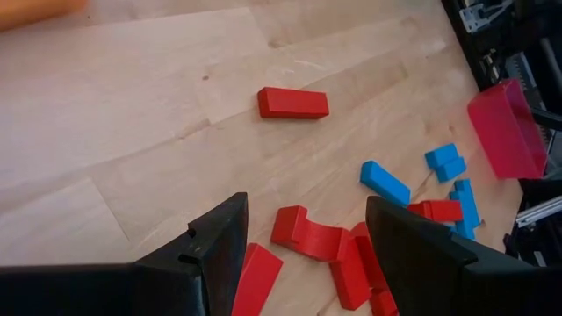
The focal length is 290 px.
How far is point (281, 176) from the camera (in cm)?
26.3
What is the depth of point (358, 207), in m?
0.32
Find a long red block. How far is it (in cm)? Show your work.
Pixel: (317, 240)
Endpoints: (275, 219), (346, 249)
Size in the image = √((346 − 275)² + (249 − 219)²) = 77 px
Actual size ≈ 6.8 cm
Distance from the camera = focal length × actual size / size in the image = 290 × 6.8 / 77 = 25.6 cm
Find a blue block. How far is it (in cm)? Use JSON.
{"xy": [378, 179], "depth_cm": 32.3}
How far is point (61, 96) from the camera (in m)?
0.18
